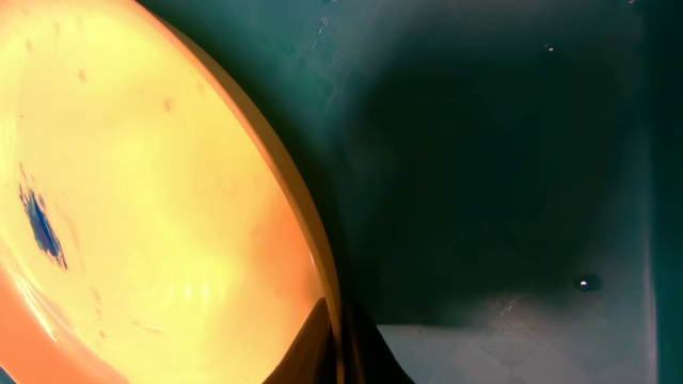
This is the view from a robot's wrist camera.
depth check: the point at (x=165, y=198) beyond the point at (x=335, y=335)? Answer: Yes.
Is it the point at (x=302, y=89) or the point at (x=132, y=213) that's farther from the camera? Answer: The point at (x=132, y=213) is further away.
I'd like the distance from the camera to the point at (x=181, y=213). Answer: About 105 millimetres.
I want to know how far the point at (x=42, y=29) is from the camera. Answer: 105 millimetres.
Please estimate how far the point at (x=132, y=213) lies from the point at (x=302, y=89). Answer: They're about 71 millimetres apart.
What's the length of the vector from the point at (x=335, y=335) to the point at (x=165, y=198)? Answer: Just about 65 millimetres.
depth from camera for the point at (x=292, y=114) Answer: The depth is 89 millimetres.
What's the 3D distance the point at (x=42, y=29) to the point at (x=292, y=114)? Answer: 86 millimetres
